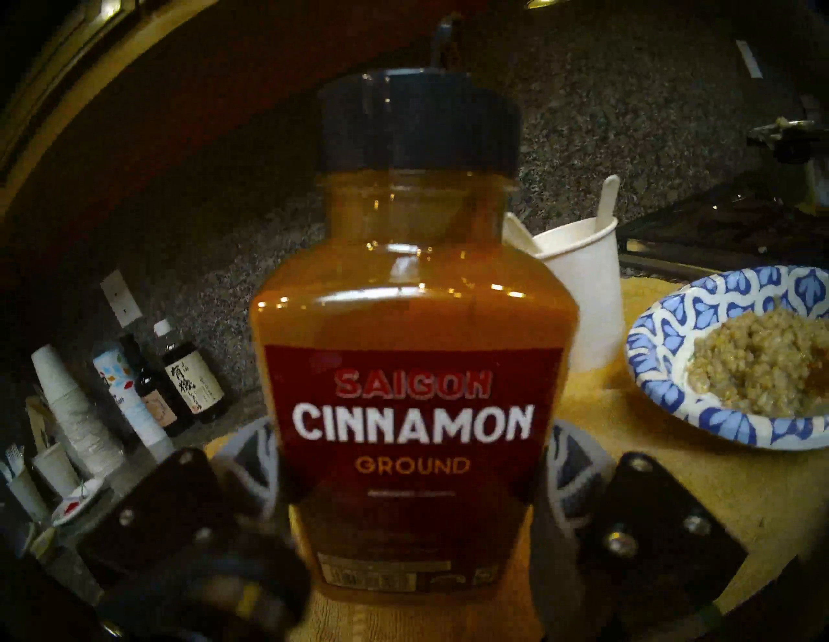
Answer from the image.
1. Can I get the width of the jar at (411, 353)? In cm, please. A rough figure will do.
7 cm, roughly.
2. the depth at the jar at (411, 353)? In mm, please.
Around 68 mm.
